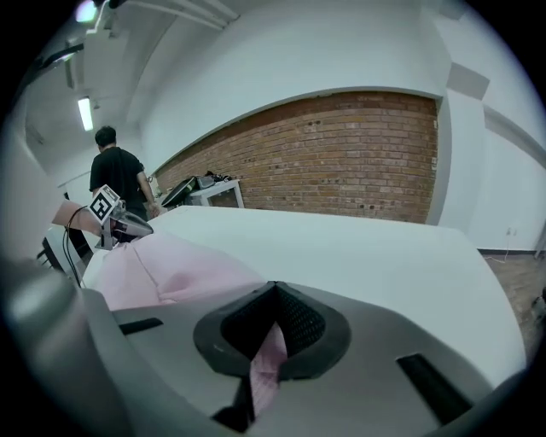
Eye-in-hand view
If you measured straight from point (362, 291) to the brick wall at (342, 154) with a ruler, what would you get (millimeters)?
around 1163 mm
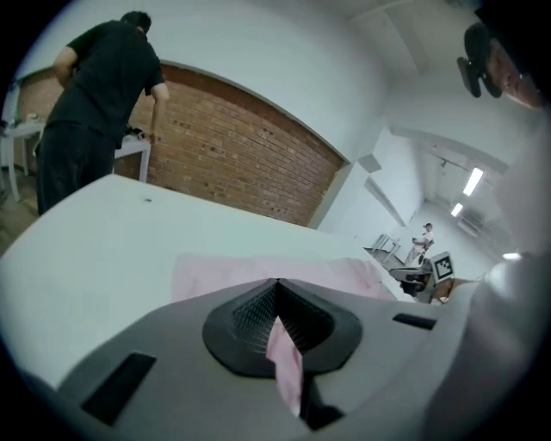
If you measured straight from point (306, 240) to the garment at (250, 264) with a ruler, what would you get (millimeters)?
around 267 mm
